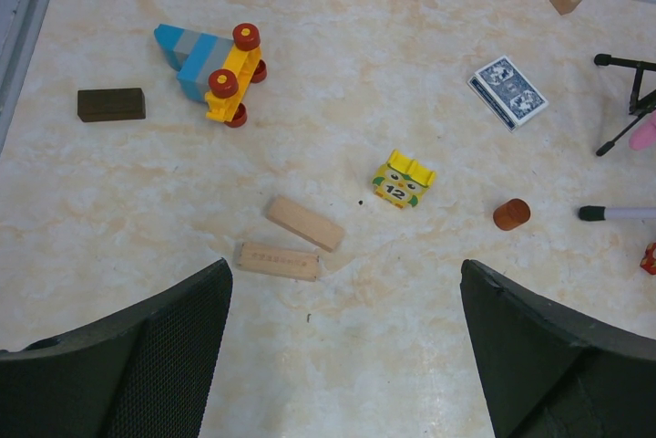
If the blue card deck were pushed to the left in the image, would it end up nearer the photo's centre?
yes

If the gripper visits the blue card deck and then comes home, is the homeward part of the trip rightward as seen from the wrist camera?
no

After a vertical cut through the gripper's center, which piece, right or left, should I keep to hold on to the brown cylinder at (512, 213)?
right

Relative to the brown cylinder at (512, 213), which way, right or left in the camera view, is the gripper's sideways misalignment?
left

